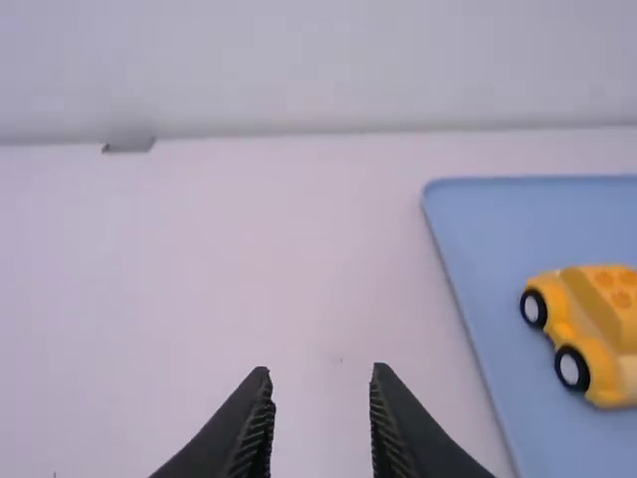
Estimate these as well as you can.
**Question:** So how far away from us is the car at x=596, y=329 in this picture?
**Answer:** I'd say 0.236 metres.

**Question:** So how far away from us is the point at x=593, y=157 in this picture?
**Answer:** I'd say 0.474 metres.

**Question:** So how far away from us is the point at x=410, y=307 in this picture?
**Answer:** I'd say 0.303 metres.

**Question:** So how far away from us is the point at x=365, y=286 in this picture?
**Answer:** I'd say 0.321 metres.

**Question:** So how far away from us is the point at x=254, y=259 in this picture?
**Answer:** I'd say 0.347 metres.

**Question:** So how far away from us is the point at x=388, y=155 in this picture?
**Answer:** I'd say 0.484 metres.

